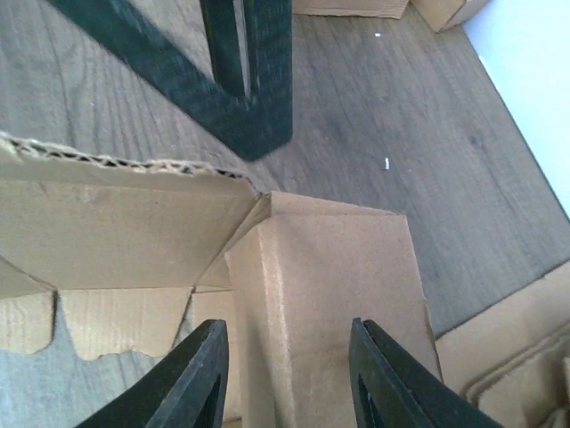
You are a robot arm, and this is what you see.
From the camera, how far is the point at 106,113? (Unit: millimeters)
284 mm.
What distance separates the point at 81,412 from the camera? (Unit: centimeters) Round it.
22 cm.
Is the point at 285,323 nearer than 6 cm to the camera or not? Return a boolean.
False
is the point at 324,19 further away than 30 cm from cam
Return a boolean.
True
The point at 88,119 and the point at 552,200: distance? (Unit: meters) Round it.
0.53 m.
